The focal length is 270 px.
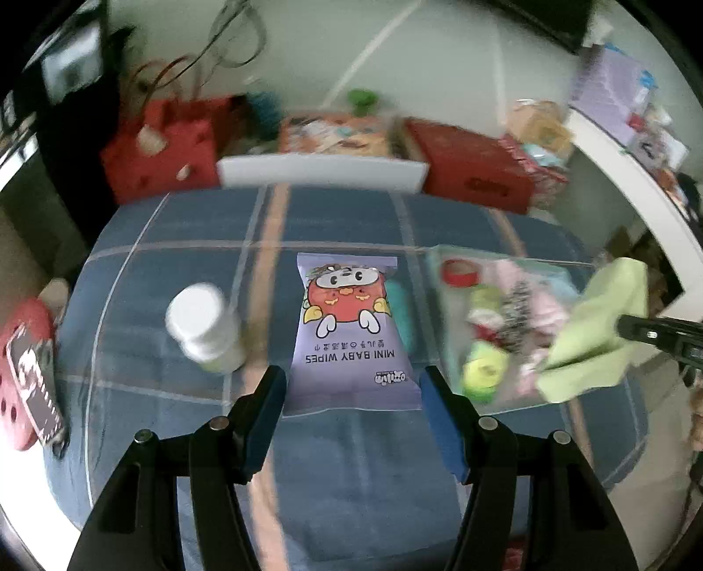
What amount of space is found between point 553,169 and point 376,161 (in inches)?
23.70

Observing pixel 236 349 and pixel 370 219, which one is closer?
pixel 236 349

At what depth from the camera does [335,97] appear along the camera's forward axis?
22.92 inches

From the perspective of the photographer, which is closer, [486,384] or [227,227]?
[486,384]

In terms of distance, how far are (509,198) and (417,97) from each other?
38.3cm

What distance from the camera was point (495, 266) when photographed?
38.6 cm

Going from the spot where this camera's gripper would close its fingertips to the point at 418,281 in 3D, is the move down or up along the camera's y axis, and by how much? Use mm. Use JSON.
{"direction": "up", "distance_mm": 62}

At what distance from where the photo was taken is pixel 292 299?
0.322m

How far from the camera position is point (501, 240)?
44.1cm

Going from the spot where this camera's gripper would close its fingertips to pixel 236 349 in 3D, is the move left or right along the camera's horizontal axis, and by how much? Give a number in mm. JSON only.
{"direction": "left", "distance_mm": 109}

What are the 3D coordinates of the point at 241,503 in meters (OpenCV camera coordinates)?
(-0.107, 0.199, 0.195)

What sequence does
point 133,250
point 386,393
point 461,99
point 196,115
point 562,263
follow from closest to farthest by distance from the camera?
point 386,393
point 133,250
point 196,115
point 562,263
point 461,99

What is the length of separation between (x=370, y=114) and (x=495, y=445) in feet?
2.656

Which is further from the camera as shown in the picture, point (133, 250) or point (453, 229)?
point (453, 229)

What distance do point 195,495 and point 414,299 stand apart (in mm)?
328

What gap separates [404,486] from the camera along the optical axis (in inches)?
8.85

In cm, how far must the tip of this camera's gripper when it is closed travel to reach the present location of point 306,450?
16.0

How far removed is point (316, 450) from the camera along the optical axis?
237 millimetres

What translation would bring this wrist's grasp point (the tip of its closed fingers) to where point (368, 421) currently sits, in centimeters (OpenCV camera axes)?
(1.9, 8.9, 12.9)

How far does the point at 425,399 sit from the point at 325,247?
29.6 centimetres

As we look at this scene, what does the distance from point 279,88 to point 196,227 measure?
486 millimetres

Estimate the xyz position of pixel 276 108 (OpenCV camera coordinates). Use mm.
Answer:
(-197, -517, 567)

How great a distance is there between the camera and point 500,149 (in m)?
0.623

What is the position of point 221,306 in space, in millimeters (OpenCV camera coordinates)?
(-105, 4, 203)

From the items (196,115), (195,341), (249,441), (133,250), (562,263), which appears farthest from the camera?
(562,263)

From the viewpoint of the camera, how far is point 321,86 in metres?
0.547

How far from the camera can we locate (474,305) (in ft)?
1.004
